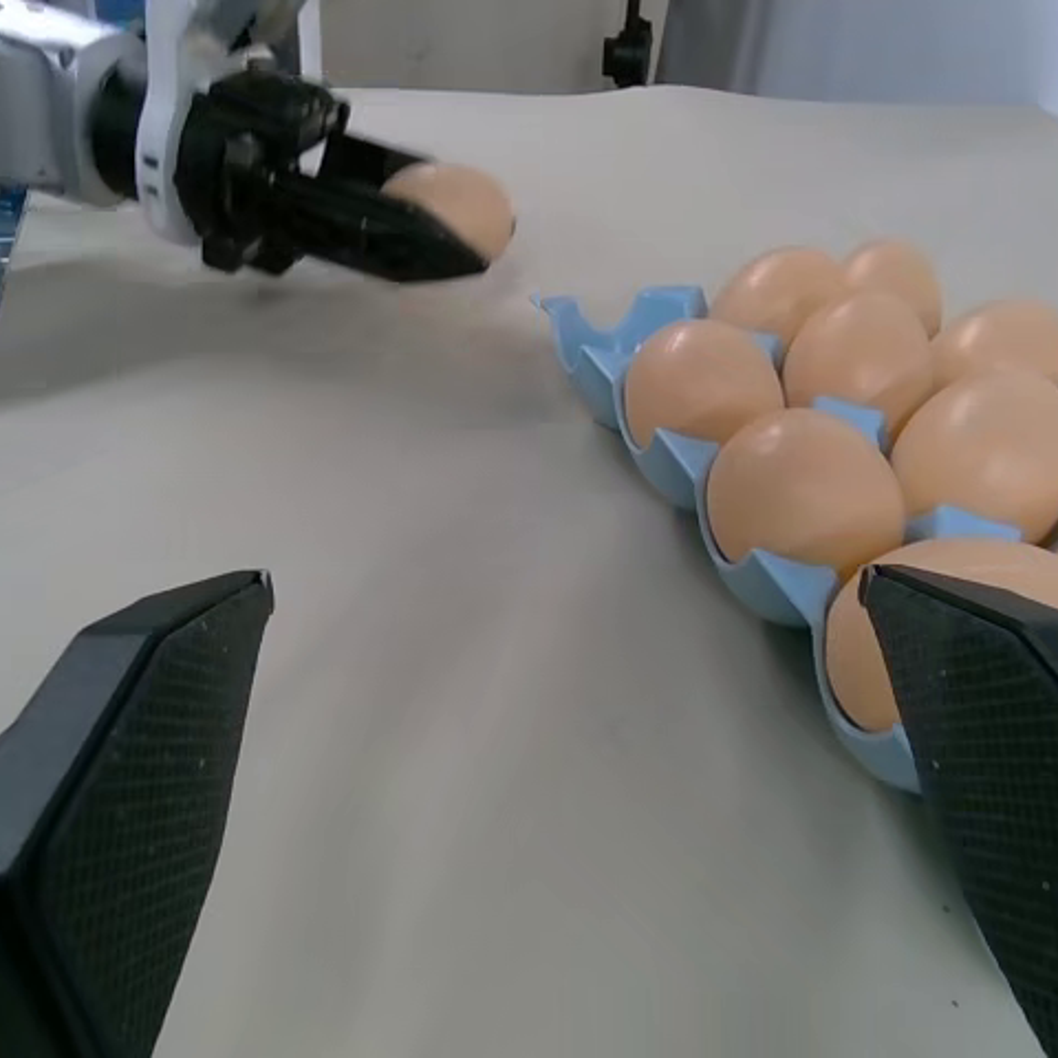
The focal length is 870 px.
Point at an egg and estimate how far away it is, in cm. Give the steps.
Pixel: (801, 490)
Endpoints: (709, 479), (900, 498)
Apparent span = sqrt((900 - 709)^2 + (498 - 479)^2) = 192 px
Physical span: about 4.2 cm
Depth = focal length * physical span / apparent span = 870 * 4.2 / 192 = 19.0 cm
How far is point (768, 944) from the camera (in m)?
0.15
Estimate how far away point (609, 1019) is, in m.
0.14
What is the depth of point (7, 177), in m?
0.28
